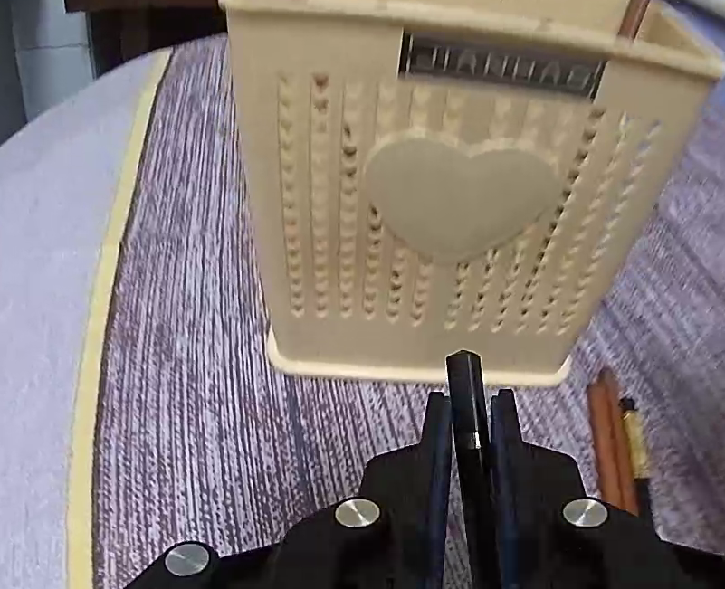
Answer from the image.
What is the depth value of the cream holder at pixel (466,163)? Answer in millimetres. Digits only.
150
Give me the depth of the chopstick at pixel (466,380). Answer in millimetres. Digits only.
118
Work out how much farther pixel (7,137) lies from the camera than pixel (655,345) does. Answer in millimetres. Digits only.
571
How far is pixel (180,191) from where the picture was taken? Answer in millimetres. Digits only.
316
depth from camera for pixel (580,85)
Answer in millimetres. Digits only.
130
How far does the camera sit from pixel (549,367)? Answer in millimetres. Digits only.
228
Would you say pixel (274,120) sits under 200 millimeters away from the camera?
yes
